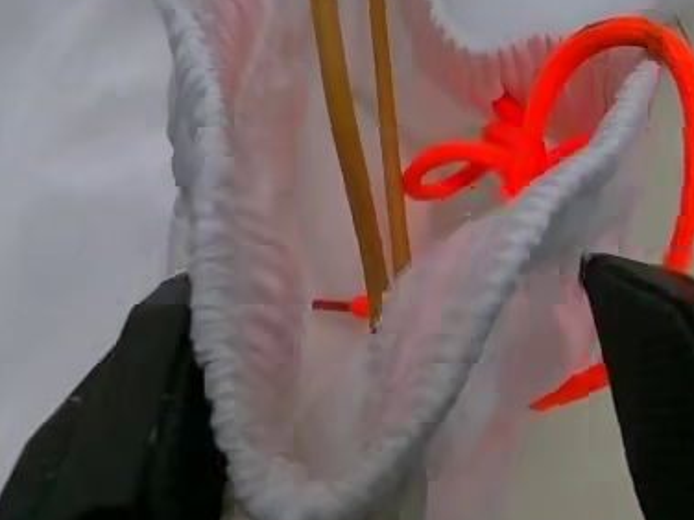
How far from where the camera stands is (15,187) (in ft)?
0.624

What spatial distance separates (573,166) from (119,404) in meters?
0.058

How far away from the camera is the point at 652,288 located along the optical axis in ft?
0.264

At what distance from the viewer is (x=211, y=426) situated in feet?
0.227

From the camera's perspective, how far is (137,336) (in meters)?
0.071

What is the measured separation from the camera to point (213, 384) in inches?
2.74

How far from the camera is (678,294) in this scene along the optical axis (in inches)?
3.06

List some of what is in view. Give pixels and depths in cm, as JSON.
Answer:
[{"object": "orange-red drawcord", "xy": [539, 106], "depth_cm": 10.6}]

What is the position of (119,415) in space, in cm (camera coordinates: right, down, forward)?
(-2.0, 1.3, 6.3)

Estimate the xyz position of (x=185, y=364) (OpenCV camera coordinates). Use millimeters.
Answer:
(-15, 10, 68)

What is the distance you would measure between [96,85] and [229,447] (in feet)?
0.519

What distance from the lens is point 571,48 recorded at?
0.101 meters

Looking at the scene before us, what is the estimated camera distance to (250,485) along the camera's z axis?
0.221 feet
